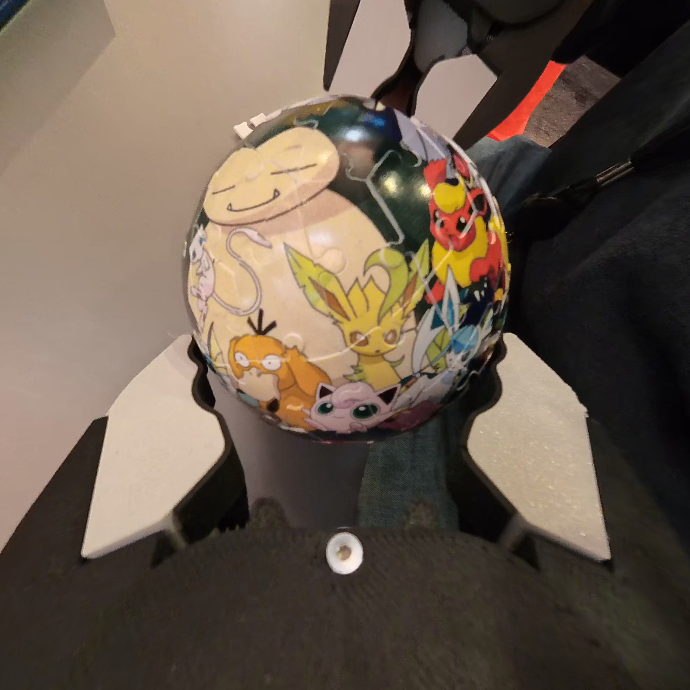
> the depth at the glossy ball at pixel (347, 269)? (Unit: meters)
0.070 meters
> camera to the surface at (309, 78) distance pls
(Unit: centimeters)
23.2 centimeters
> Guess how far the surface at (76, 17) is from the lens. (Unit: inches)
7.4 inches
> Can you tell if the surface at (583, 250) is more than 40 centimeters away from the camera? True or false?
False
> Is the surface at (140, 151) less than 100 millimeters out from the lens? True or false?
False
